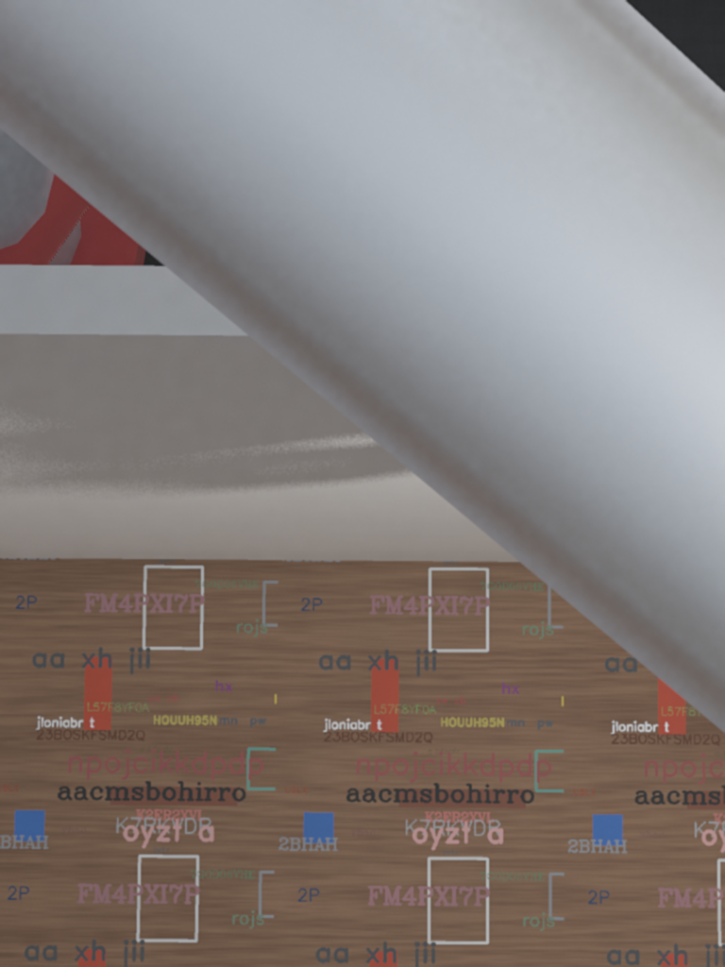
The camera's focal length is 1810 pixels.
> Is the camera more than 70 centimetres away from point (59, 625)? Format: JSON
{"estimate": true}
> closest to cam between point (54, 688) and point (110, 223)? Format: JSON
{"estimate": "point (110, 223)"}
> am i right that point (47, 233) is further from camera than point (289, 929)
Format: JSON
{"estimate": false}
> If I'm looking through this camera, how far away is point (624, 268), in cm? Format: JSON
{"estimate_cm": 26}
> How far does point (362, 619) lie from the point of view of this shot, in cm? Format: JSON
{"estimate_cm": 151}
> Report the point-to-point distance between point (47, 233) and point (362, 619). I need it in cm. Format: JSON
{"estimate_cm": 77}
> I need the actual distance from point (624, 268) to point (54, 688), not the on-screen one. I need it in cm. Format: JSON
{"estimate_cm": 130}
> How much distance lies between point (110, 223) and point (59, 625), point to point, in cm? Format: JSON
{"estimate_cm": 69}
